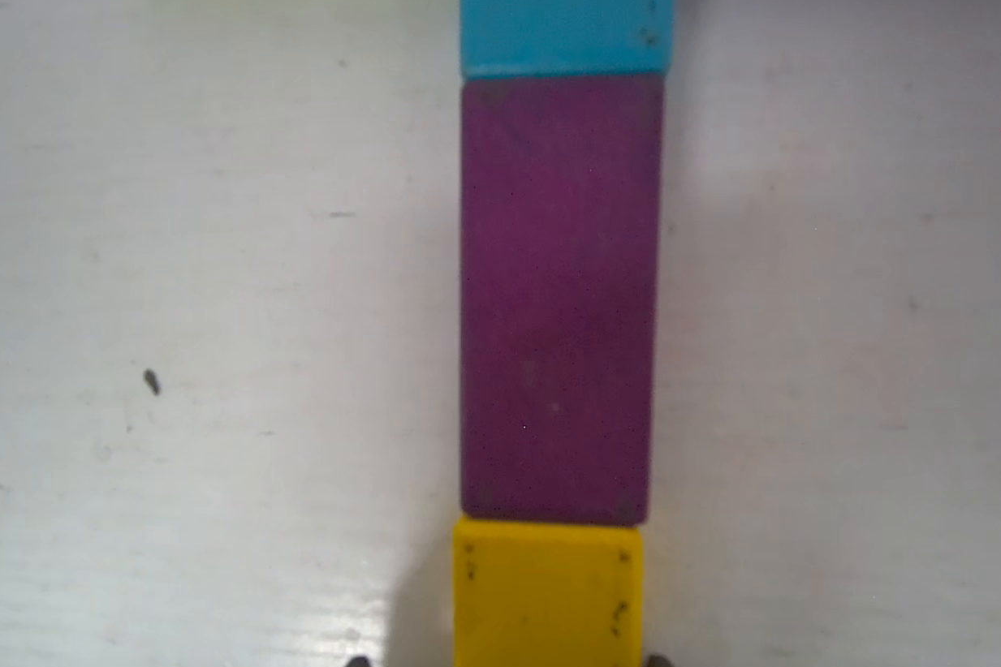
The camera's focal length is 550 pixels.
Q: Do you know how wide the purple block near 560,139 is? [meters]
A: 0.028 metres
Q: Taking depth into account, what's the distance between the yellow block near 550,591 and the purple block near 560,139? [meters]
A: 0.062 metres
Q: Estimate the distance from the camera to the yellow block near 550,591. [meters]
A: 0.083 metres
